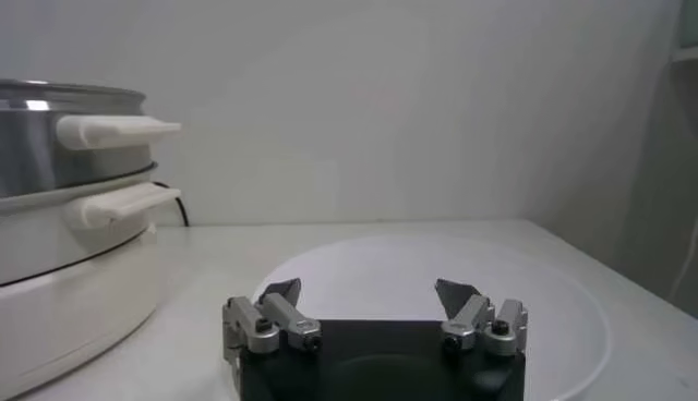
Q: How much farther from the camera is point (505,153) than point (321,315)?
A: 317 millimetres
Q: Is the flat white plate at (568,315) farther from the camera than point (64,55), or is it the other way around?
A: Point (64,55)
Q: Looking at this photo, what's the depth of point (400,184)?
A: 663 millimetres
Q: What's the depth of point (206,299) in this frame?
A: 395 millimetres
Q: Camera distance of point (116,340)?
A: 304 millimetres
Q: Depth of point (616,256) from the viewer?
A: 716 millimetres
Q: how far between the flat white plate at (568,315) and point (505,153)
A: 398 millimetres
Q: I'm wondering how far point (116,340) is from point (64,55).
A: 550 millimetres
